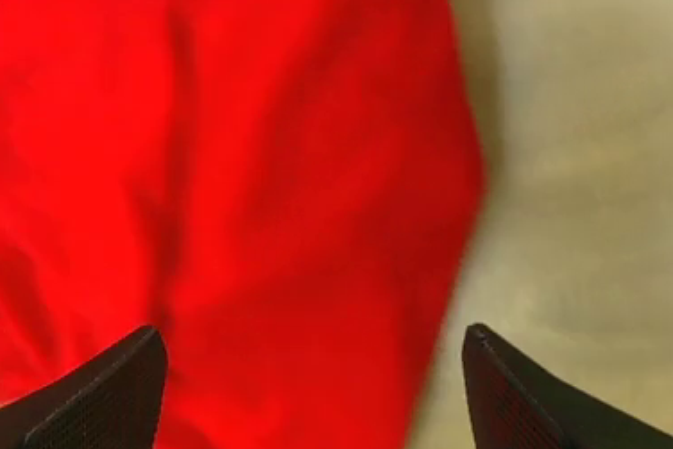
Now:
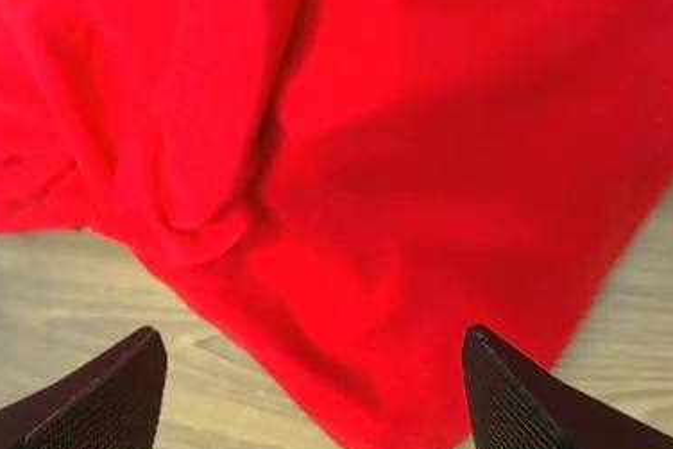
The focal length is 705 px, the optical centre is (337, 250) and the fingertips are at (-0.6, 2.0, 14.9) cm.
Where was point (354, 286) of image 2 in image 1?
[247, 416]
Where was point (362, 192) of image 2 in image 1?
[239, 349]
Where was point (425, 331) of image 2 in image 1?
[306, 443]
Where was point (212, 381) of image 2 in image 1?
out of view
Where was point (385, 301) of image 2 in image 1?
[272, 425]
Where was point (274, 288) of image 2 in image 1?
[192, 424]
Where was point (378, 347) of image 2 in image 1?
out of view
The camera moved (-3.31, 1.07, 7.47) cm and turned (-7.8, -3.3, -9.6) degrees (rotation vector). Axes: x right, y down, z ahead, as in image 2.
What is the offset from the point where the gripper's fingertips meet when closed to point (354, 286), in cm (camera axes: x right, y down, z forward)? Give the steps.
Match in image 1: (247, 416)
Lens distortion: small
With the camera's turn undone = (247, 416) rotated by (7.8, 3.3, 9.6) degrees = (272, 304)
Parallax in x = 272 - 354 = -82 px
Pixels from centre = 272 - 337 = -65 px
Depth = (focal length · move right - pixels from centre · move ahead) / parallax = (705 · (-3.31) - (-65) · 7.47) / (-82) = (-2333.55 - (-485.55)) / (-82) = -1848 / (-82) = 22.5 cm
Right of the camera = (x - centre x) · depth / focal length = (354 - 337) · 22.5 / 705 = 0.5 cm
Down from the camera = (y - centre y) · depth / focal length = (286 - 250) · 22.5 / 705 = 1.1 cm
From the fingertips = (right, down, depth) - fingertips = (0.5, 1.1, 22.5) - (-0.6, 2.0, 14.9) = (1.1, -0.9, 7.6) cm
Between the fingers? no
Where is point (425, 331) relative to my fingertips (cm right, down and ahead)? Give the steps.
Match in image 1: (306, 443)
Lens distortion: small
With the camera's turn undone = (306, 443) rotated by (7.8, 3.3, 9.6) degrees = (324, 339)
Parallax in x = 324 - 425 = -101 px
Pixels from centre = 324 - 337 = -13 px
Depth = (focal length · move right - pixels from centre · move ahead) / parallax = (705 · (-3.31) - (-13) · 7.47) / (-101) = (-2333.55 - (-97.11)) / (-101) = -2236.44 / (-101) = 22.1 cm
Right of the camera = (x - centre x) · depth / focal length = (425 - 337) · 22.1 / 705 = 2.8 cm
Down from the camera = (y - centre y) · depth / focal length = (331 - 250) · 22.1 / 705 = 2.5 cm
From the fingertips = (right, down, depth) - fingertips = (2.8, 2.5, 22.1) - (-0.6, 2.0, 14.9) = (3.4, 0.5, 7.2) cm
Between the fingers? no
